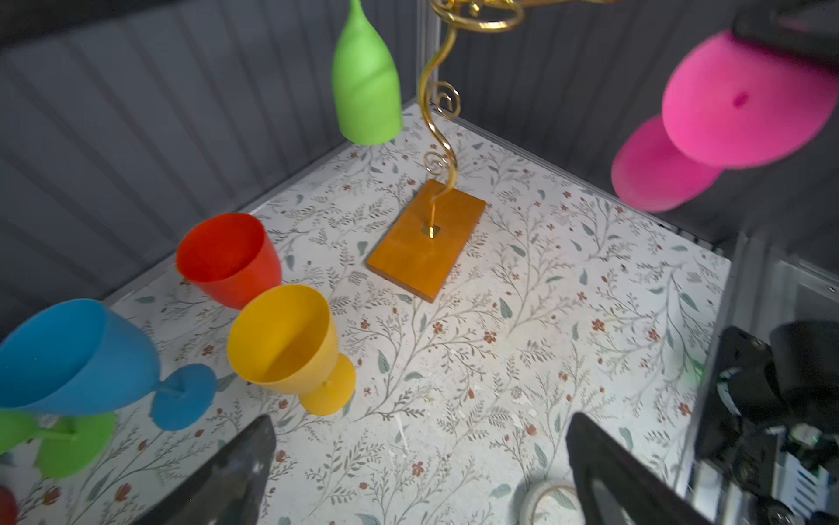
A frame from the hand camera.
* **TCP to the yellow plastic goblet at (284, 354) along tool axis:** 177 millimeters.
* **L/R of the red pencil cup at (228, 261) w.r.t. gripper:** Left.
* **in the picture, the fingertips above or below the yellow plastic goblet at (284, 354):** Below.
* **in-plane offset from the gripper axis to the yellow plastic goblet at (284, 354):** 140 millimeters left; 132 millimeters down.
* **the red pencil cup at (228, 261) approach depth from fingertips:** 250 millimeters.
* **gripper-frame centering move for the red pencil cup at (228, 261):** 221 millimeters left; 66 millimeters down.
